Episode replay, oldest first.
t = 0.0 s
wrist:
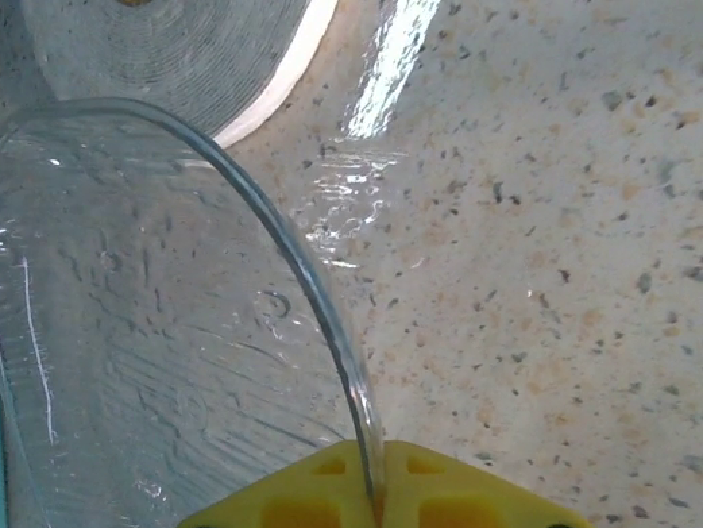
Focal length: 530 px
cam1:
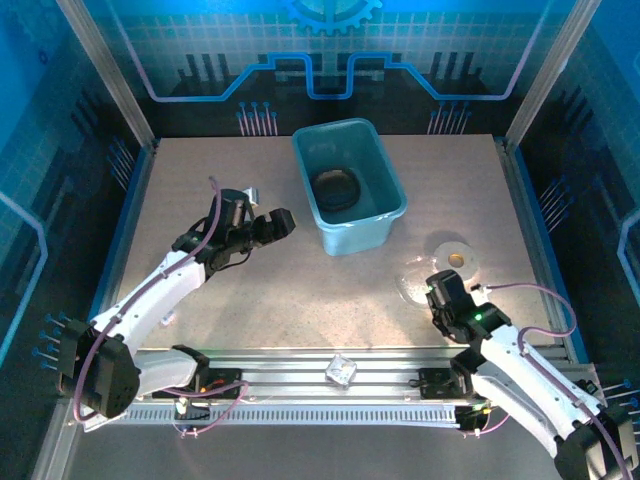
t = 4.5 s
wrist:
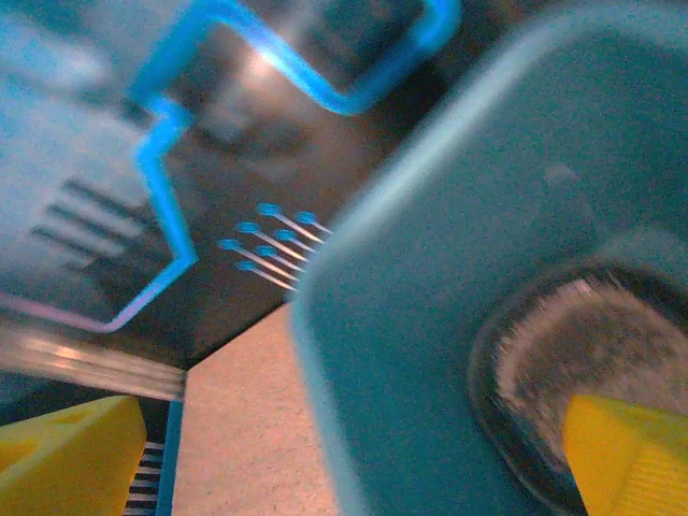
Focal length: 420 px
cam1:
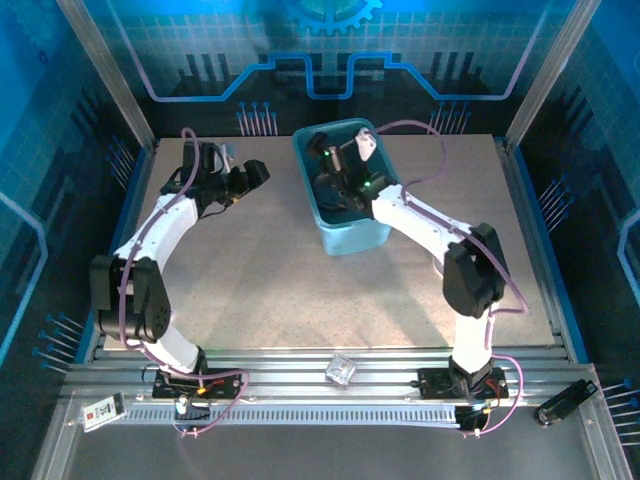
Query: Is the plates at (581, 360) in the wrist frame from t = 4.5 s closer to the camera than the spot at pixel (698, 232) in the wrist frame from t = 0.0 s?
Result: no
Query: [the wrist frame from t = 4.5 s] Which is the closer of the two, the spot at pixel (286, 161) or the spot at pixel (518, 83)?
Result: the spot at pixel (518, 83)
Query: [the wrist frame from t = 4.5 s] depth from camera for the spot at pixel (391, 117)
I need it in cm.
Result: 38.5 cm
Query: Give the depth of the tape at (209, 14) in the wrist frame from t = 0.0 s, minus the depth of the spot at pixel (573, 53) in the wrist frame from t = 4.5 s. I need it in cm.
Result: -7.1 cm
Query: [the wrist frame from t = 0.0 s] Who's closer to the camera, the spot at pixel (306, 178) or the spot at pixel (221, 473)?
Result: the spot at pixel (306, 178)
